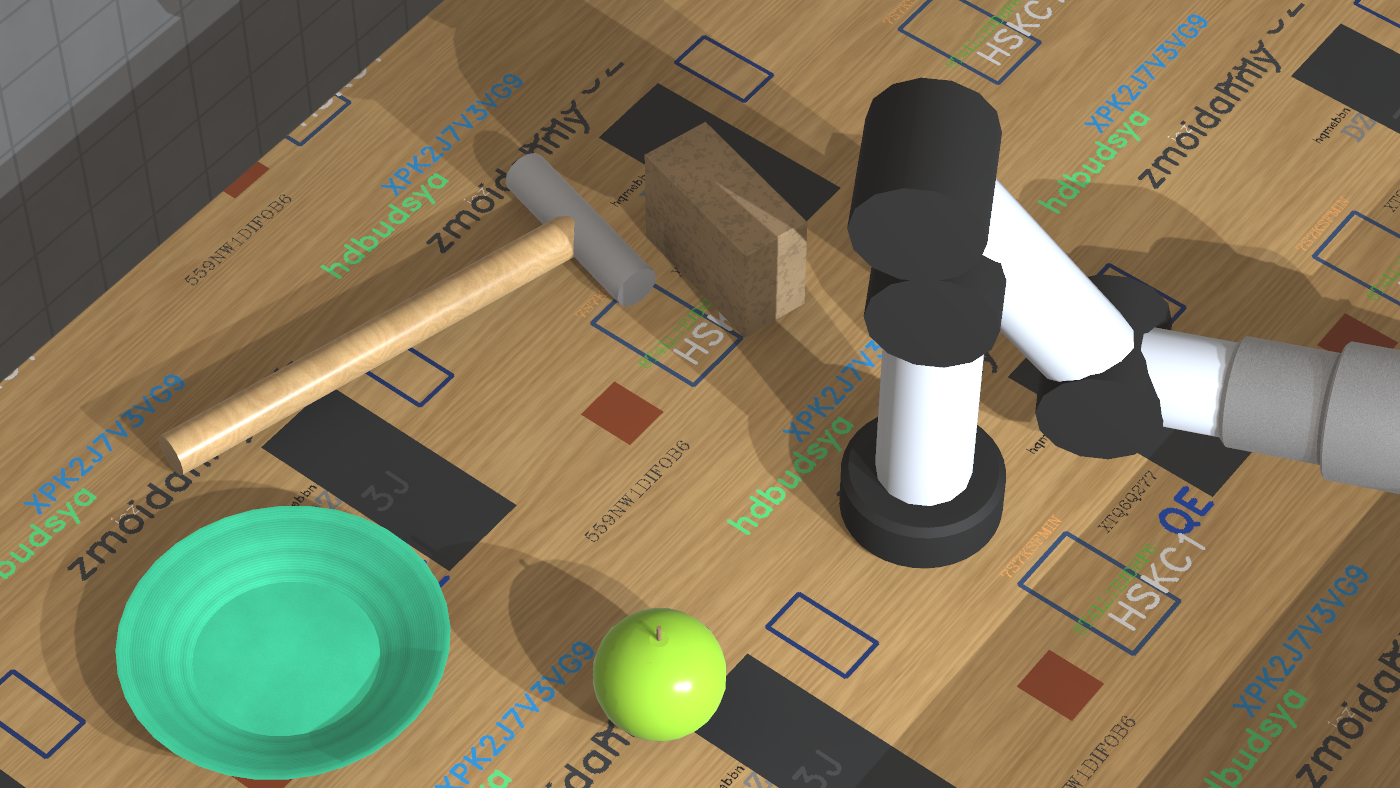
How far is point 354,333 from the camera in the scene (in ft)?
6.666

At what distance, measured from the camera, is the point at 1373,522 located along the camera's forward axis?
1.982 m

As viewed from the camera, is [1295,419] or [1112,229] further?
[1112,229]

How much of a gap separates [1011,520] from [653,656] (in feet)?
0.792

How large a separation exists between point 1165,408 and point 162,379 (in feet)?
1.824

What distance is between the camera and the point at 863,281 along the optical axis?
2089mm

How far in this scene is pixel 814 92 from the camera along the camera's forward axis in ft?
7.157

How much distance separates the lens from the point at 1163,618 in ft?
6.372

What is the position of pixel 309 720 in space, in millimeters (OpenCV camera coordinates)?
(-202, 169, 1896)

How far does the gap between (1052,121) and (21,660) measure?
68.4 centimetres

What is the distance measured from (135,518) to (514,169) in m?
0.307

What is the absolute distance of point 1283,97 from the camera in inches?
85.80

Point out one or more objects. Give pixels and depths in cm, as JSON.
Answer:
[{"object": "plate", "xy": [283, 642], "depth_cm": 192.7}]

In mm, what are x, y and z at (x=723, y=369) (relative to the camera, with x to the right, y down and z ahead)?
(13, -14, 2048)

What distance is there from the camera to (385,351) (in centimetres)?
203.4

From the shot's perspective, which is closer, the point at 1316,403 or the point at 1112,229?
the point at 1316,403

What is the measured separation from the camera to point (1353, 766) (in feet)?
6.182
